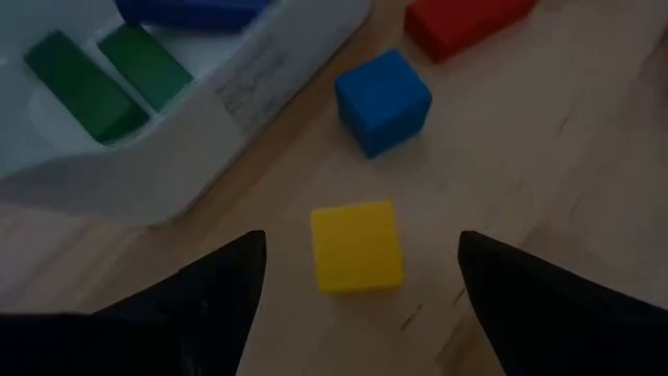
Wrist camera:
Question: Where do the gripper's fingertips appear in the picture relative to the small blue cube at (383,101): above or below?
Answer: below

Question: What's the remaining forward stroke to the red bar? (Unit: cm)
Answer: 8.3

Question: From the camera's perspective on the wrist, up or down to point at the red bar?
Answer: up

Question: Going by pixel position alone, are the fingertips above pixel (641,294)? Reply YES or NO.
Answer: YES

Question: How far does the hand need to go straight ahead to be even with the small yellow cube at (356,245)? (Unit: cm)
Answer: 0.7

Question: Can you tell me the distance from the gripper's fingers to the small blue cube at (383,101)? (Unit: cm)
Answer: 6.1

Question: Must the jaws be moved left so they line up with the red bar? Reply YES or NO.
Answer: NO

